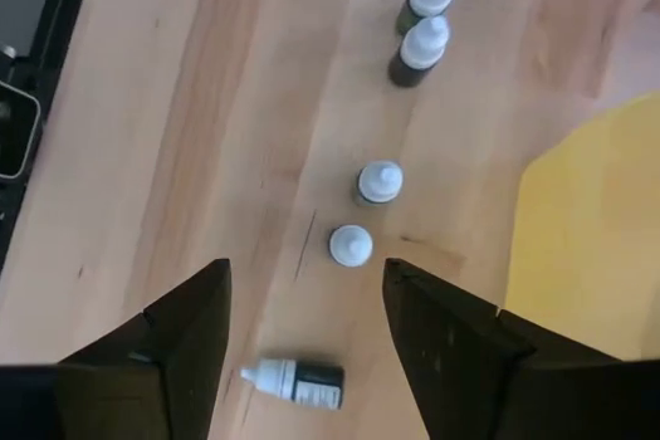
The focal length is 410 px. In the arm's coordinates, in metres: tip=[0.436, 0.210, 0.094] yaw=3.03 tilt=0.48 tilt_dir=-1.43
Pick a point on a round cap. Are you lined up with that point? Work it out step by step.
Round cap: at (350, 243)
Where the gripper would land: (322, 267)
Gap right in the image ≈ 0.012 m
Gap up in the image ≈ 0.011 m
Image right, in the arm's axes = (cos(yaw), sin(yaw)) = (cos(3.03), sin(3.03)) = (-0.994, 0.111)
Image up, in the arm's axes = (-sin(yaw), cos(yaw)) = (-0.111, -0.994)
Move = gap right × image right + gap up × image up = 0.012 × (-0.994, 0.111) + 0.011 × (-0.111, -0.994) = (-0.013, -0.010) m
New position = tip + move = (0.436, 0.210) + (-0.013, -0.010) = (0.423, 0.200) m
Distance to move = √((-0.013)² + (-0.010)²) = 0.016 m
Lined up (within 0.02 m)? 0.016 < 0.02, so yes
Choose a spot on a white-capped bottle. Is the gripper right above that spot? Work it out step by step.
White-capped bottle: at (302, 382)
Where the gripper would land: (322, 267)
Gap right in the image ≈ -0.008 m
Gap up in the image ≈ -0.052 m
Image right, in the arm's axes = (cos(yaw), sin(yaw)) = (cos(3.03), sin(3.03)) = (-0.994, 0.111)
Image up, in the arm's axes = (-sin(yaw), cos(yaw)) = (-0.111, -0.994)
Move = gap right × image right + gap up × image up = -0.008 × (-0.994, 0.111) + (-0.052) × (-0.111, -0.994) = (0.014, 0.051) m
New position = tip + move = (0.436, 0.210) + (0.014, 0.051) = (0.450, 0.261) m
Distance to move = √(0.014² + 0.051²) = 0.053 m
Lined up (within 0.02 m)? 0.053 ≥ 0.02, so no
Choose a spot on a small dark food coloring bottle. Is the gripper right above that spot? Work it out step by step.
Small dark food coloring bottle: at (420, 54)
Where the gripper would land: (322, 267)
Gap right in the image ≈ 0.044 m
Gap up in the image ≈ 0.093 m
Image right, in the arm's axes = (cos(yaw), sin(yaw)) = (cos(3.03), sin(3.03)) = (-0.994, 0.111)
Image up, in the arm's axes = (-sin(yaw), cos(yaw)) = (-0.111, -0.994)
Move = gap right × image right + gap up × image up = 0.044 × (-0.994, 0.111) + 0.093 × (-0.111, -0.994) = (-0.054, -0.088) m
New position = tip + move = (0.436, 0.210) + (-0.054, -0.088) = (0.382, 0.122) m
Distance to move = √((-0.054)² + (-0.088)²) = 0.103 m
Lined up (within 0.02 m)? 0.103 ≥ 0.02, so no
